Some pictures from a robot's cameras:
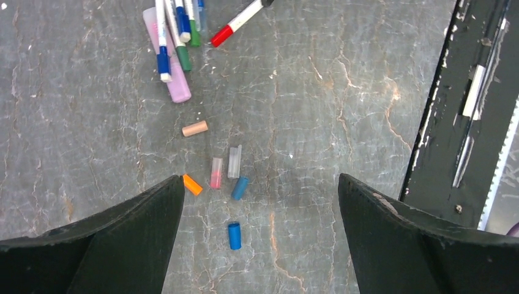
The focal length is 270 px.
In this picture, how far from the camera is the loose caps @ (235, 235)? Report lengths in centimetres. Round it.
34 centimetres from the camera.
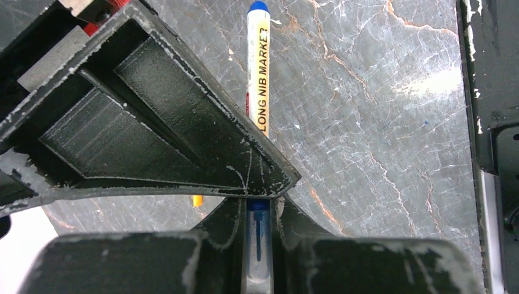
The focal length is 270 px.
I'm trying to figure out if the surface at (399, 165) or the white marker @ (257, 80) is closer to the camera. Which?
The white marker @ (257, 80) is closest.
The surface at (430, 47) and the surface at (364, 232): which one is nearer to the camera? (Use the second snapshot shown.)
The surface at (430, 47) is closest.
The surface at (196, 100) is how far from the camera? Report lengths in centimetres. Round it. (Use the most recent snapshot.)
9 centimetres or so.
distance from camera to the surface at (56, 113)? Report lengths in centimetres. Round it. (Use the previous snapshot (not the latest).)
Approximately 33 centimetres.
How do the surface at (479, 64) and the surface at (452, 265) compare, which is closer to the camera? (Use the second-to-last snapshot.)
That's the surface at (452, 265).
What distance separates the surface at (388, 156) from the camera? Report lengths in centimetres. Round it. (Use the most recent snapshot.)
28 centimetres, roughly.
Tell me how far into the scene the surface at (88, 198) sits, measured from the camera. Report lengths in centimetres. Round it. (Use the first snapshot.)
Roughly 34 centimetres from the viewpoint.
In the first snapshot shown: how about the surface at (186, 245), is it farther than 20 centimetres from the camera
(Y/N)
Y
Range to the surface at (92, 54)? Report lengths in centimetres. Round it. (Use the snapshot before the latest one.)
The surface at (92, 54) sits about 33 centimetres away.
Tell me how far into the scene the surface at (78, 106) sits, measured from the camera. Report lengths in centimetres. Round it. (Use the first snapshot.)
Estimated at 33 centimetres.
